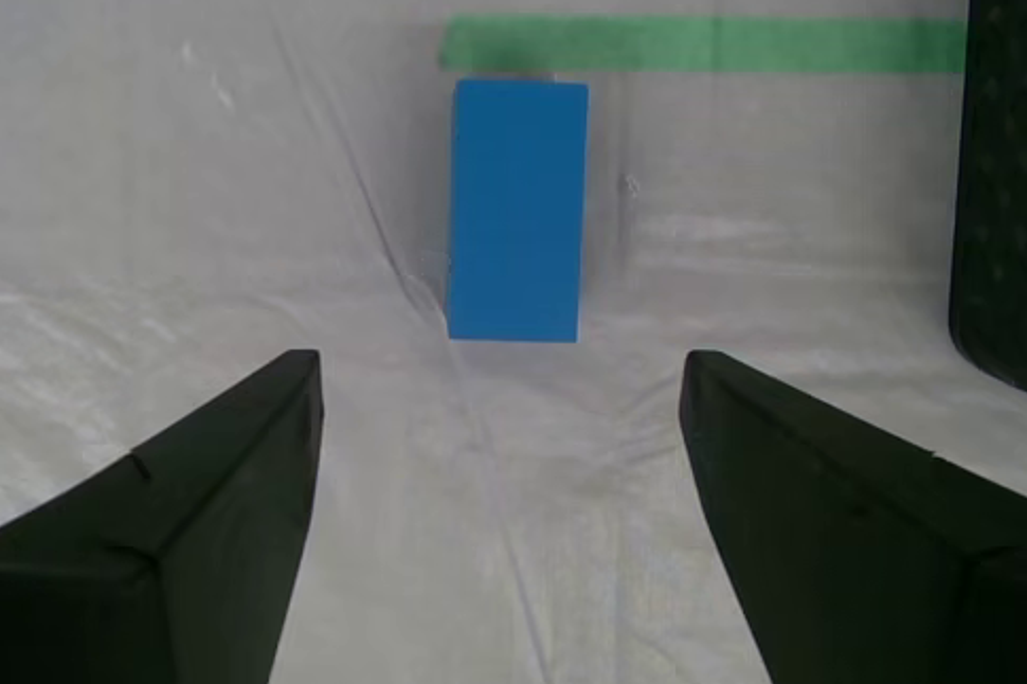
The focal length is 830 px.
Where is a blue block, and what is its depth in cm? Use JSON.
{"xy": [519, 136], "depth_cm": 25.2}
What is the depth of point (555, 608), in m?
0.303
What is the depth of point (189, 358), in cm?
29.1
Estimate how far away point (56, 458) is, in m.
0.296
